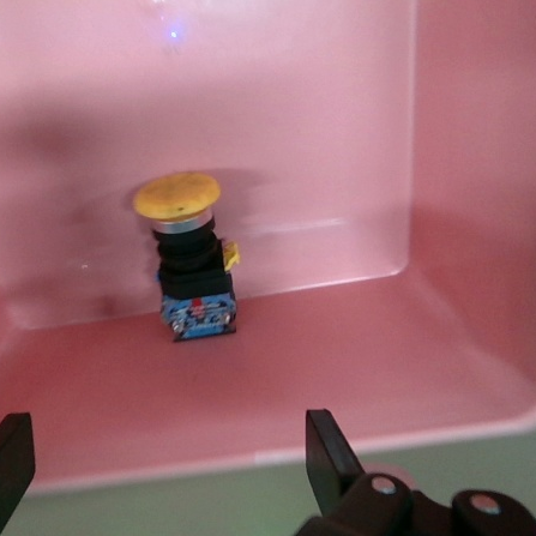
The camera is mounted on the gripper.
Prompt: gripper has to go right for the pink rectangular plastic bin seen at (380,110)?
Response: yes

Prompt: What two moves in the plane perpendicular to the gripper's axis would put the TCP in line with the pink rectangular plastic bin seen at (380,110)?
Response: right by 95 millimetres, up by 118 millimetres

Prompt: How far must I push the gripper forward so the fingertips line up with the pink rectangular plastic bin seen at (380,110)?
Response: 63 millimetres

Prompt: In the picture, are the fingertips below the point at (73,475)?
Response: no

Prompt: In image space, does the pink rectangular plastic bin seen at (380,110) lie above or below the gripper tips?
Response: above

